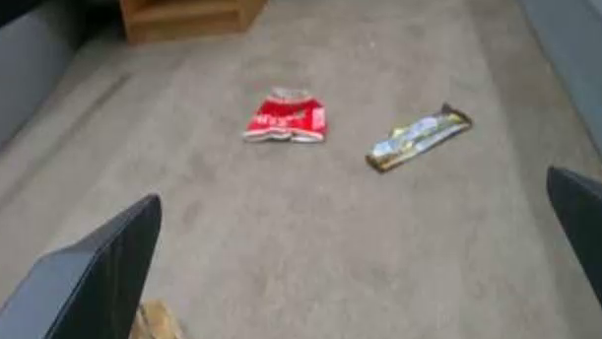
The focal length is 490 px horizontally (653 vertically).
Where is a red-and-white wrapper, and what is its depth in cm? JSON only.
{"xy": [289, 114], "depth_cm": 99.1}
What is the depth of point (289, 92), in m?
1.123
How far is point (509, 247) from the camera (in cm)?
64.8
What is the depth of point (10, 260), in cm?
79.5
